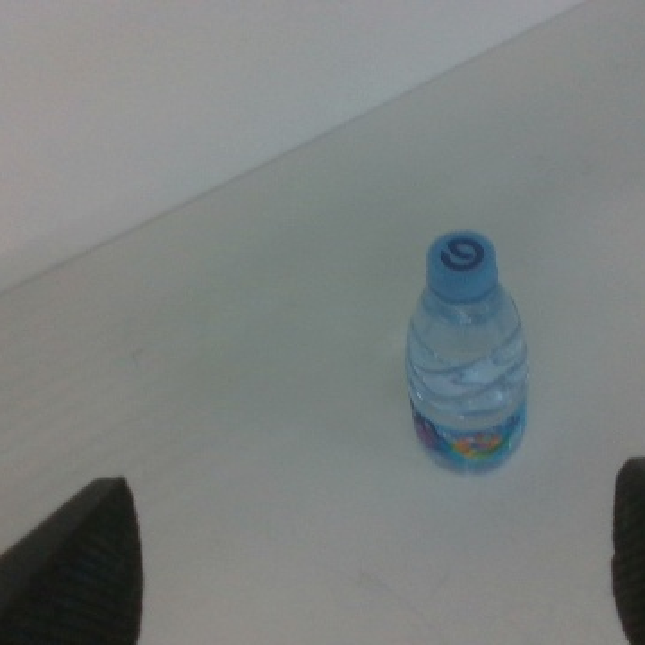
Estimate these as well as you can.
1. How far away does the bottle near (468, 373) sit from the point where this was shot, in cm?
Approximately 38.8 cm
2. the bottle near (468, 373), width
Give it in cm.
Approximately 6.0 cm
